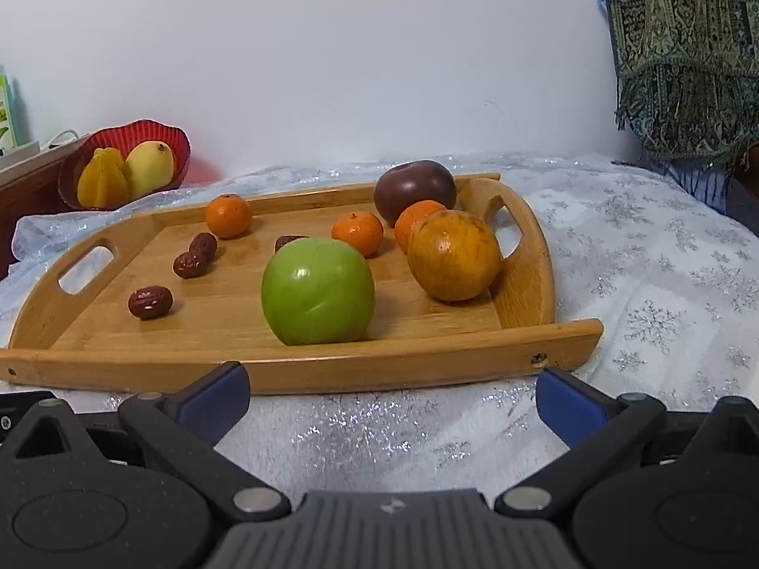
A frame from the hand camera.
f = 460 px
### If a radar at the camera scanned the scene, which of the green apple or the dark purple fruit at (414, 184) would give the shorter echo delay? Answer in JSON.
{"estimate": "the green apple"}

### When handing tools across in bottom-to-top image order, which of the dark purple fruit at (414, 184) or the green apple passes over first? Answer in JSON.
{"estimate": "the green apple"}

